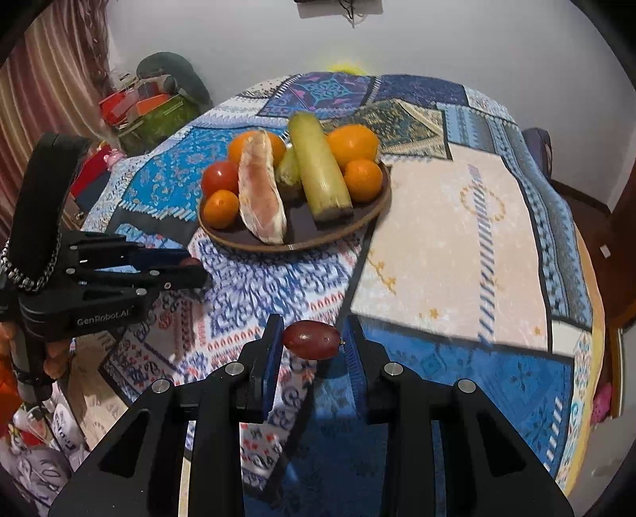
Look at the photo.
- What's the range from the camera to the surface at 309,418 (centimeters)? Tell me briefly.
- Somewhere near 12.4 cm.
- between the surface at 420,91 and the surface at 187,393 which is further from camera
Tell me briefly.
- The surface at 420,91, I'd say.
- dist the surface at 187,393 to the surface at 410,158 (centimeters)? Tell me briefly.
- roughly 30.7 cm
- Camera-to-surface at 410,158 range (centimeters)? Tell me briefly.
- Approximately 26.3 cm.
